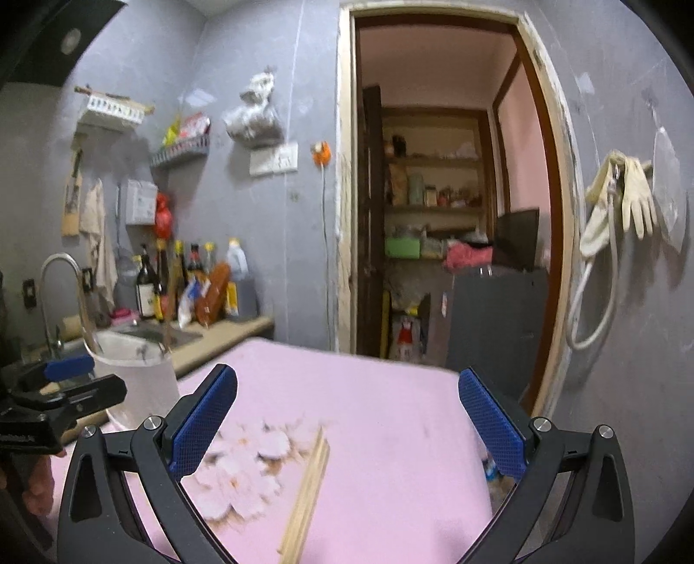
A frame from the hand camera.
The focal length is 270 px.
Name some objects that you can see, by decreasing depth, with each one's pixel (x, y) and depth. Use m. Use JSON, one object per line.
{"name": "green box", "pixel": [403, 247], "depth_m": 1.817}
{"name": "dark glass bottle", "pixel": [195, 267], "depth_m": 0.829}
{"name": "white plastic jug", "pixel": [236, 258], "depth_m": 0.756}
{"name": "dark glass bottle", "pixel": [146, 279], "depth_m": 0.724}
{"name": "brown plastic bag", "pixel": [208, 307], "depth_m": 0.716}
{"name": "dark glass bottle", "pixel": [161, 288], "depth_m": 0.698}

